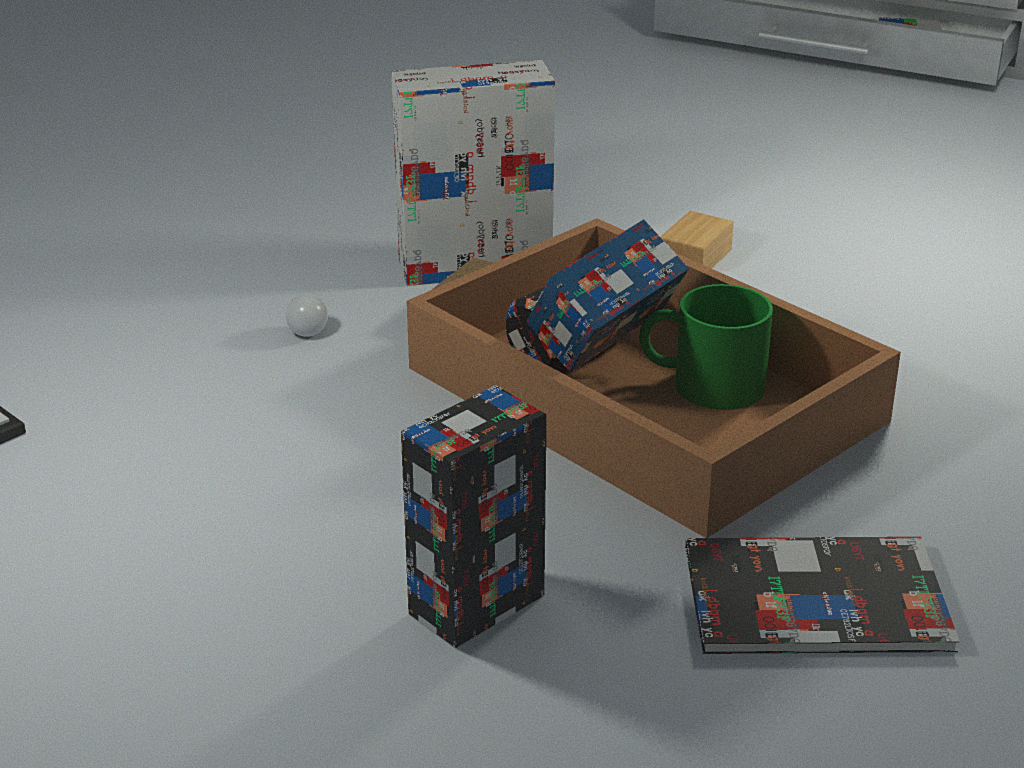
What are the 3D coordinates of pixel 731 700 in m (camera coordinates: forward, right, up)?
(1.216, 0.161, -0.231)

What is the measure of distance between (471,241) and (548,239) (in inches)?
3.94

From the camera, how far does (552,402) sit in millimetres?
1470

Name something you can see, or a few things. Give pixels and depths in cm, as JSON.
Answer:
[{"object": "book", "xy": [817, 596], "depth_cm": 130.2}, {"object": "box", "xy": [606, 294], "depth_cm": 149.2}]

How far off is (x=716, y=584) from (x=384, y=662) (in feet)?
0.886

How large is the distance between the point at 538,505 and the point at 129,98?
1.184 meters

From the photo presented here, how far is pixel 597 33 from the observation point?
242.9cm

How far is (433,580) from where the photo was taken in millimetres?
1253

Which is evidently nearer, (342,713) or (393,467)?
(342,713)

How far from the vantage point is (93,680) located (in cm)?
123.5

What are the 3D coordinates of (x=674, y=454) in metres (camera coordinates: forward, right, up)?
(1.375, 0.134, -0.058)

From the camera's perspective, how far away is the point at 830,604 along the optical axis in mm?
1294

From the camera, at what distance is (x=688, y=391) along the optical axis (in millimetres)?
1557

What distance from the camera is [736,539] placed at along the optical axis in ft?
4.479

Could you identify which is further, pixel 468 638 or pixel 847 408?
pixel 847 408

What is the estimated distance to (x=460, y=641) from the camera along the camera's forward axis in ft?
4.152

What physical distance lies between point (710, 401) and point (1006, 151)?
0.739 m

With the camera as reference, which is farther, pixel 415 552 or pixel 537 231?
pixel 537 231
